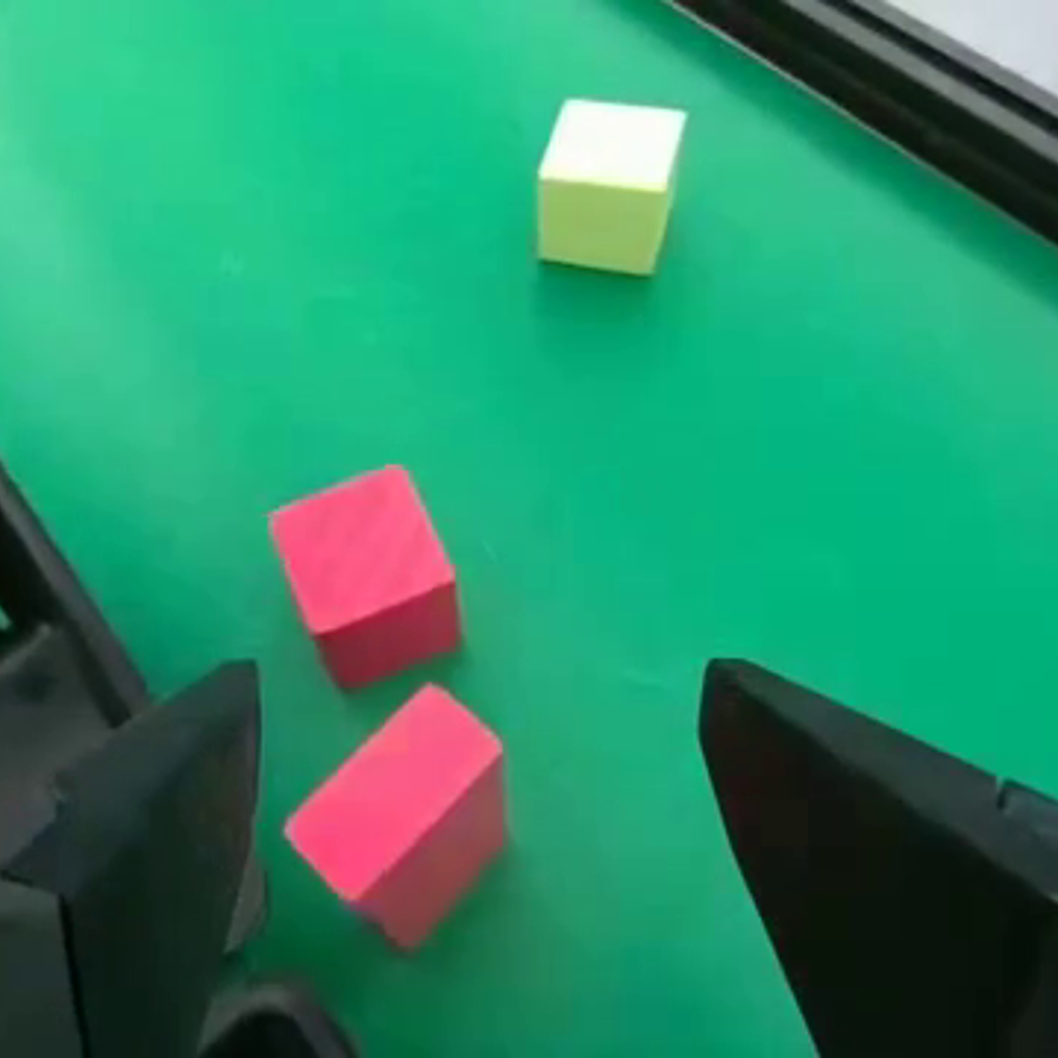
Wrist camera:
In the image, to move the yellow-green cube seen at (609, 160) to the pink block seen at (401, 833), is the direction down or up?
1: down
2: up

1

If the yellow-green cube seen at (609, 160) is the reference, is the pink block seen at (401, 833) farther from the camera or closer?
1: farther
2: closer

2

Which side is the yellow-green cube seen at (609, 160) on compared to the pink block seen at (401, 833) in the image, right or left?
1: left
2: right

2

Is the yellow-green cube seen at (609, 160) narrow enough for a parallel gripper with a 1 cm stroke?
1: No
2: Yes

1

